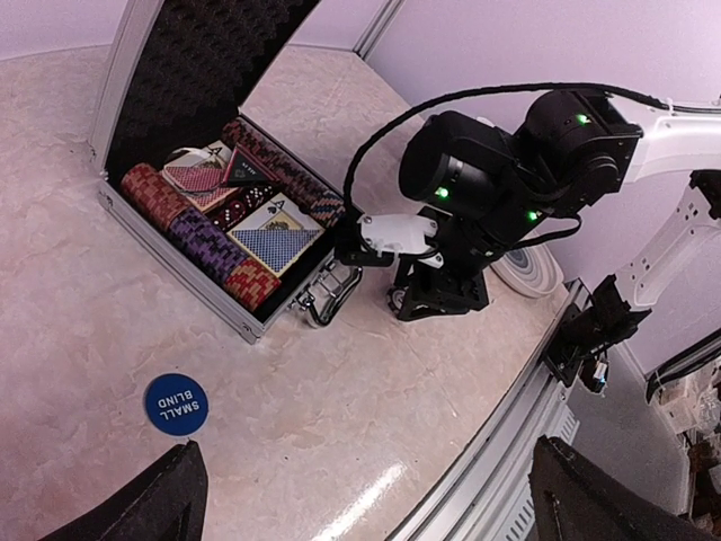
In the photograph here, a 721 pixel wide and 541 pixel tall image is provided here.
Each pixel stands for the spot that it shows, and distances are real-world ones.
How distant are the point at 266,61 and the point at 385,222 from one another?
224 mm

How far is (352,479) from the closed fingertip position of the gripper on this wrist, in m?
0.242

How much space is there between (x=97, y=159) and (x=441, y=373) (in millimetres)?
401

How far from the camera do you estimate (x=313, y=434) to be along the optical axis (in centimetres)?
31.0

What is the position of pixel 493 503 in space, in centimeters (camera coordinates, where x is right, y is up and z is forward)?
(13.6, -24.0, 34.8)

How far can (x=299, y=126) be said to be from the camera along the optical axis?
1.784 ft

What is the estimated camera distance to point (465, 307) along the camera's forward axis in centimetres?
36.2

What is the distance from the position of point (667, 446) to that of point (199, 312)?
878 mm

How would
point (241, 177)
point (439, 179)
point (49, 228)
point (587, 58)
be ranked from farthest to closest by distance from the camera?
point (587, 58)
point (241, 177)
point (49, 228)
point (439, 179)

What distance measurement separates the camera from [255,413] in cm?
29.6

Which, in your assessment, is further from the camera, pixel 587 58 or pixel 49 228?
pixel 587 58

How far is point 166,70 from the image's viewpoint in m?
0.268

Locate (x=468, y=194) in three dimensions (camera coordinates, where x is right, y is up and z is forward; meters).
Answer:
(0.074, 0.054, 0.269)

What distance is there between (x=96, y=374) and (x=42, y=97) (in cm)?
35.4

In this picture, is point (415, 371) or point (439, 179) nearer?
point (439, 179)

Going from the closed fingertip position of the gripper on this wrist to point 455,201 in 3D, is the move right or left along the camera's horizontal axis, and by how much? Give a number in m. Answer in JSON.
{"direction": "right", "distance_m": 0.064}

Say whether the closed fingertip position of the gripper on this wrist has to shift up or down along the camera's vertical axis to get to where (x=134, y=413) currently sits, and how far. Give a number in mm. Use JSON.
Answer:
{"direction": "down", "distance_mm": 53}

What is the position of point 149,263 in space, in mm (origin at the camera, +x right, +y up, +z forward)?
(-188, 7, 318)

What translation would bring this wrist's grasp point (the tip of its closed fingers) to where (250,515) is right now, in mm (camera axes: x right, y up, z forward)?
(-83, -128, 152)

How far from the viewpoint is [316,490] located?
282 mm

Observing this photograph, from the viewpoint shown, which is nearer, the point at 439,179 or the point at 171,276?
the point at 439,179

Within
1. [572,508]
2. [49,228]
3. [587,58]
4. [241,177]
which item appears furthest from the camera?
[587,58]

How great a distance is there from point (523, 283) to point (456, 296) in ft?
0.880

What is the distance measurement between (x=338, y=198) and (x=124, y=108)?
9.37 inches

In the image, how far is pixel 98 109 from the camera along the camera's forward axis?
9.75 inches

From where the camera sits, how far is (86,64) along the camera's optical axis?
40.1cm

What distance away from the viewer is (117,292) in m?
0.288
